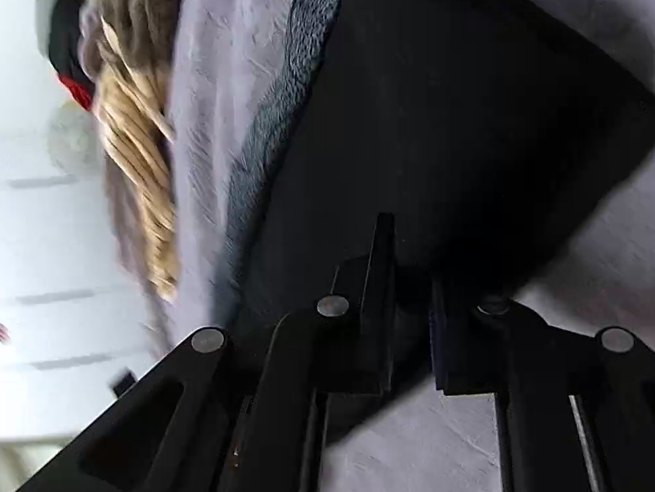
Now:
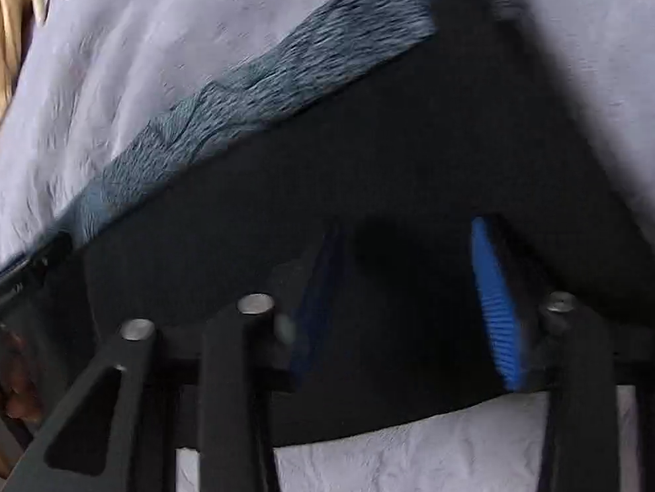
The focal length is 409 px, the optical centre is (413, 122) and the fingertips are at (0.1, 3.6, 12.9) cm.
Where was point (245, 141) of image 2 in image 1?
[288, 137]
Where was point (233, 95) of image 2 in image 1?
[269, 108]
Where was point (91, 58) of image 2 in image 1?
[210, 142]
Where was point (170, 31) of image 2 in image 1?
[245, 90]
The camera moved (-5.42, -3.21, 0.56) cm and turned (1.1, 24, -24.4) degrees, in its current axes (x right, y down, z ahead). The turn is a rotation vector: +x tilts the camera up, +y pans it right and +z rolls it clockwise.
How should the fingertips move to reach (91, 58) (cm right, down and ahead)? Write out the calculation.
Match in image 1: (210, 142)
Lens distortion: too large to triangulate
Depth ≈ 21.2 cm
Right of the camera ≈ -21.9 cm
Down from the camera ≈ -4.4 cm
From the fingertips = (right, down, depth) - fingertips = (-21.9, -4.4, 21.2) - (0.1, 3.6, 12.9) = (-22.0, -8.0, 8.3) cm
Between the fingers? no
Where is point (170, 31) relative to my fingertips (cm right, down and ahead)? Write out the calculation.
Match in image 1: (245, 90)
Lens distortion: too large to triangulate
Depth ≈ 18.3 cm
Right of the camera ≈ -12.7 cm
Down from the camera ≈ -4.8 cm
From the fingertips = (right, down, depth) - fingertips = (-12.7, -4.8, 18.3) - (0.1, 3.6, 12.9) = (-12.8, -8.4, 5.4) cm
Between the fingers? no
